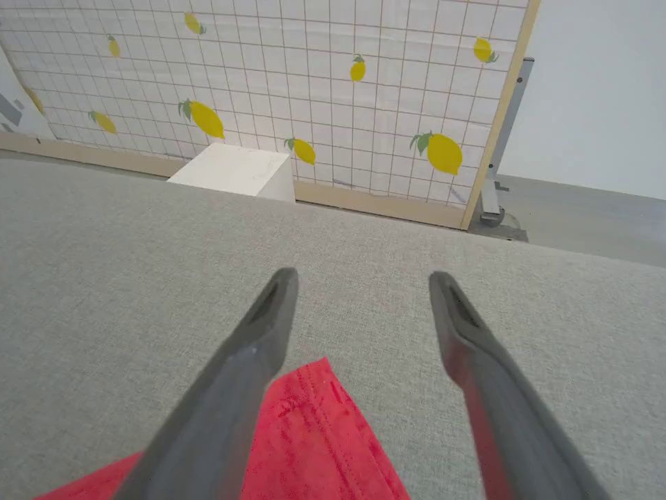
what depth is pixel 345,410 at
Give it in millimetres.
190 mm

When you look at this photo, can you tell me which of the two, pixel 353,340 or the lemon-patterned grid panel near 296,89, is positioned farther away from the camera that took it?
the lemon-patterned grid panel near 296,89

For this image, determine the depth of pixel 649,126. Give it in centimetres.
74.5 cm

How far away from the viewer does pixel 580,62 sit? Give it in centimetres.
70.9 cm

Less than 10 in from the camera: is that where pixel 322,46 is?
nope

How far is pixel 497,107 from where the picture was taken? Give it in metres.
0.665 m

